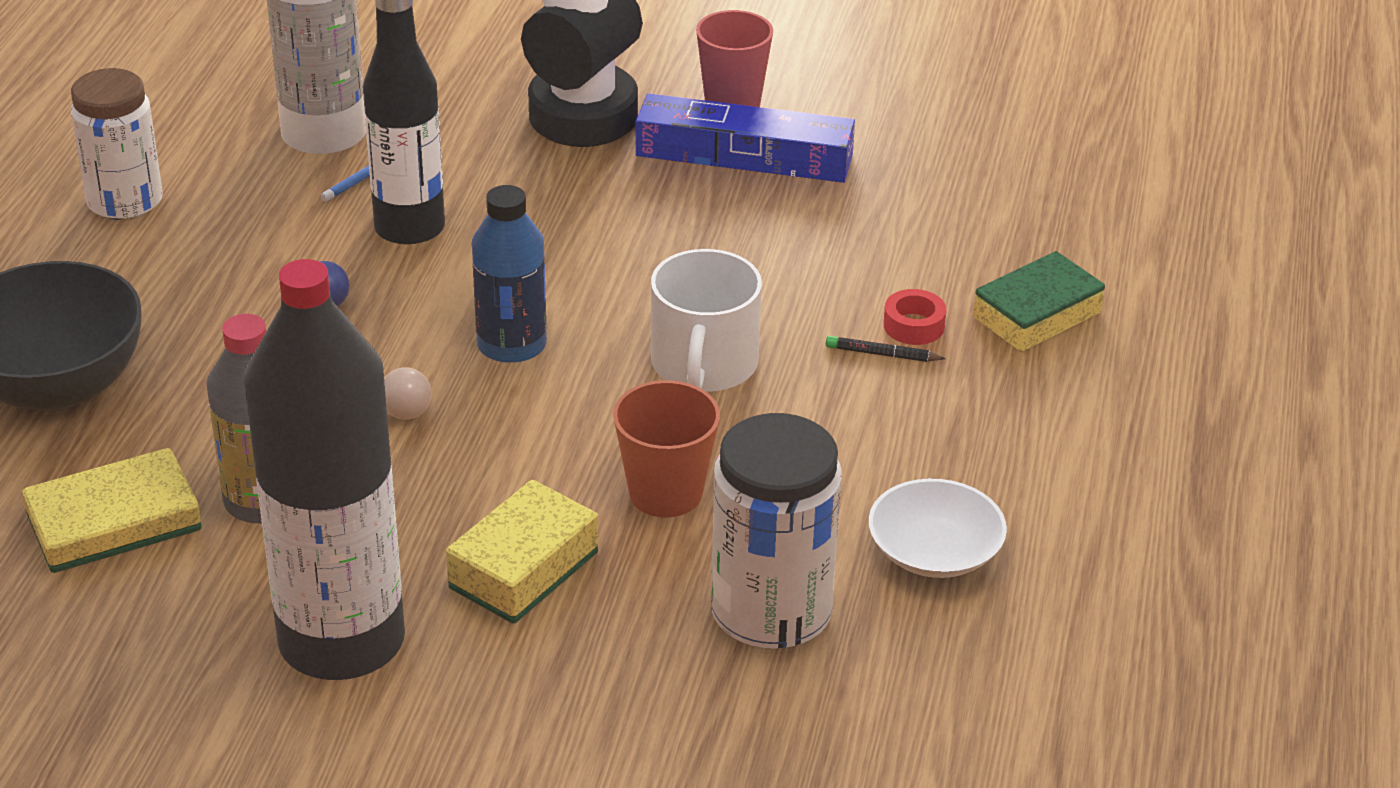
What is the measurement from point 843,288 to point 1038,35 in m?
0.453

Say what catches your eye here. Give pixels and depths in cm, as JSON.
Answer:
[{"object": "ball", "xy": [406, 393], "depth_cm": 188.1}]

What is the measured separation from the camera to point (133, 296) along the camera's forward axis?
192.2cm

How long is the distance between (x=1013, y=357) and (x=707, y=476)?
11.23 inches

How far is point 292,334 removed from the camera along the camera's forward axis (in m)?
1.537

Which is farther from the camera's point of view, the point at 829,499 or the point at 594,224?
the point at 594,224

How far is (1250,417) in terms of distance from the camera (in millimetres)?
1926

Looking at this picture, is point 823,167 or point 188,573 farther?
point 823,167

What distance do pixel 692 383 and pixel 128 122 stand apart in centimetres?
53.4

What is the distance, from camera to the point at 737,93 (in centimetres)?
220.7

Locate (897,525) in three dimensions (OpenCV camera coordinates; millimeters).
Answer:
(144, 96, 1812)

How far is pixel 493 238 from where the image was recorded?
1.901 meters

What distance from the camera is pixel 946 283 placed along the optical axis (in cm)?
205.5

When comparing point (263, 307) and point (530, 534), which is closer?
point (530, 534)

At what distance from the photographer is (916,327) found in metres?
1.979

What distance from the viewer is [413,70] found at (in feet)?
6.540

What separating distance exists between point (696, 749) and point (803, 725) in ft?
0.247

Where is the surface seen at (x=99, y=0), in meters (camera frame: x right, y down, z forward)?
(-0.575, -0.377, 2.385)
